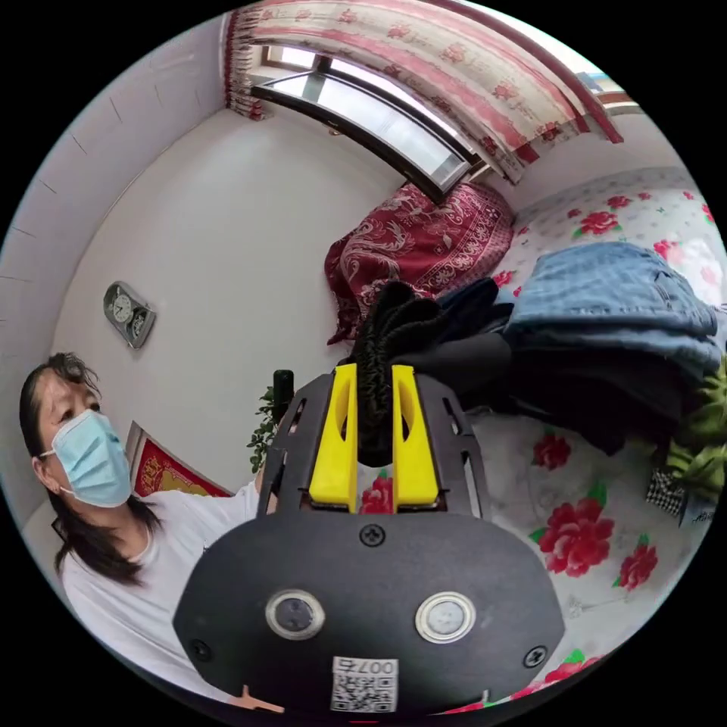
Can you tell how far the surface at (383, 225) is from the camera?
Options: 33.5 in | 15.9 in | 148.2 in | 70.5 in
33.5 in

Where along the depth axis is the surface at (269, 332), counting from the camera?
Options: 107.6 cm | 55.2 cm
107.6 cm

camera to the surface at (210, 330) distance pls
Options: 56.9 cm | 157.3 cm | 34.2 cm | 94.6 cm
94.6 cm

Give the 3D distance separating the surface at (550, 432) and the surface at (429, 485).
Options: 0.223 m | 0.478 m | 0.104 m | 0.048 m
0.478 m

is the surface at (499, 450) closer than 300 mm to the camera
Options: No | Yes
No

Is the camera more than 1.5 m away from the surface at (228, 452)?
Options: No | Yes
No

